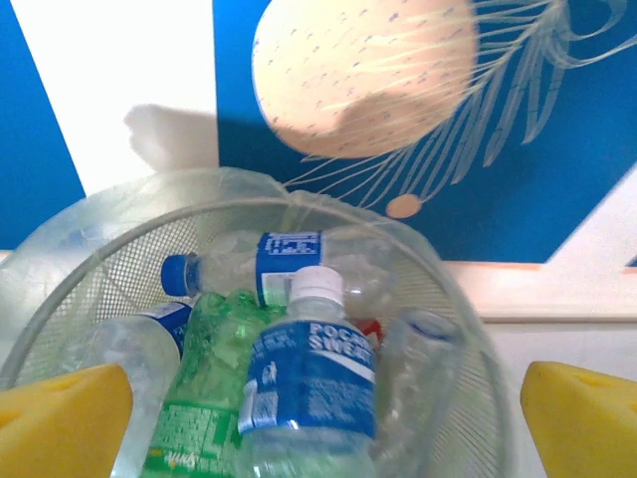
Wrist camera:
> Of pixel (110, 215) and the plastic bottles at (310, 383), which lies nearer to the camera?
the plastic bottles at (310, 383)
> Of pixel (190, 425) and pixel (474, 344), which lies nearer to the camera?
pixel (190, 425)
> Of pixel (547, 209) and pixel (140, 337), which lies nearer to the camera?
pixel (140, 337)
